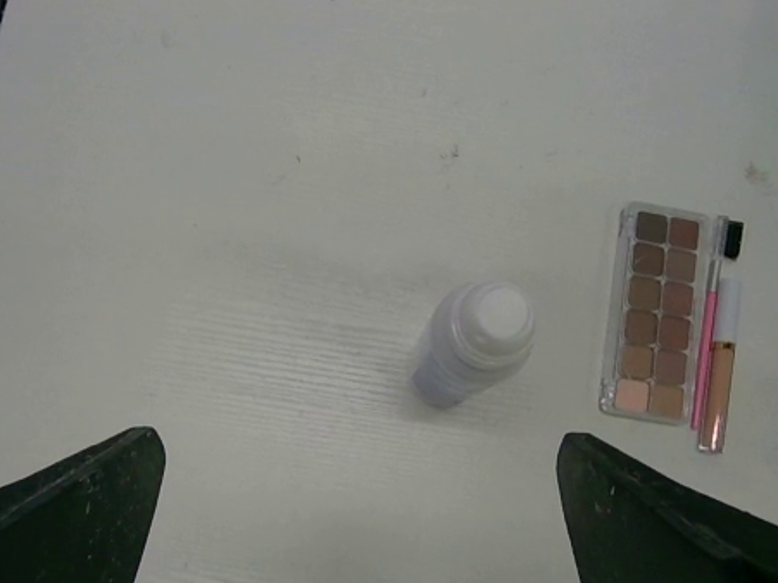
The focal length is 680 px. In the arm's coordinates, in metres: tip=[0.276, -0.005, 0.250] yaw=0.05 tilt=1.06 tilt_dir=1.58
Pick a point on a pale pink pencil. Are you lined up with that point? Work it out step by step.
Pale pink pencil: at (715, 268)
Spot straight below the gripper: (341, 471)
Error right in the image ≈ 0.226 m
Error up in the image ≈ 0.124 m
Image right, in the arm's axes = (cos(yaw), sin(yaw)) = (cos(0.05), sin(0.05)) = (0.999, 0.050)
Image up, in the arm's axes = (-sin(yaw), cos(yaw)) = (-0.050, 0.999)
Move = error right * image right + error up * image up = 0.226 * (0.999, 0.050) + 0.124 * (-0.050, 0.999) = (0.220, 0.135) m
Target = tip + move = (0.276, -0.005) + (0.220, 0.135) = (0.496, 0.130) m
Distance to move = sqrt(0.220^2 + 0.135^2) = 0.258 m
Lined up (within 0.02 m)? 0.258 >= 0.02, so no
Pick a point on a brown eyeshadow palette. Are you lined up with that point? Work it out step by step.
Brown eyeshadow palette: at (665, 244)
Spot straight below the gripper: (341, 471)
Error right in the image ≈ 0.195 m
Error up in the image ≈ 0.137 m
Image right, in the arm's axes = (cos(yaw), sin(yaw)) = (cos(0.05), sin(0.05)) = (0.999, 0.050)
Image up, in the arm's axes = (-sin(yaw), cos(yaw)) = (-0.050, 0.999)
Move = error right * image right + error up * image up = 0.195 * (0.999, 0.050) + 0.137 * (-0.050, 0.999) = (0.188, 0.147) m
Target = tip + move = (0.276, -0.005) + (0.188, 0.147) = (0.464, 0.142) m
Distance to move = sqrt(0.188^2 + 0.147^2) = 0.239 m
Lined up (within 0.02 m)? 0.239 >= 0.02, so no
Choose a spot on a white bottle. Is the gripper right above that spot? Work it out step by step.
White bottle: at (478, 338)
Spot straight below the gripper: (341, 471)
Error right in the image ≈ 0.046 m
Error up in the image ≈ 0.044 m
Image right, in the arm's axes = (cos(yaw), sin(yaw)) = (cos(0.05), sin(0.05)) = (0.999, 0.050)
Image up, in the arm's axes = (-sin(yaw), cos(yaw)) = (-0.050, 0.999)
Move = error right * image right + error up * image up = 0.046 * (0.999, 0.050) + 0.044 * (-0.050, 0.999) = (0.044, 0.046) m
Target = tip + move = (0.276, -0.005) + (0.044, 0.046) = (0.320, 0.041) m
Distance to move = sqrt(0.044^2 + 0.046^2) = 0.064 m
Lined up (within 0.02 m)? 0.064 >= 0.02, so no
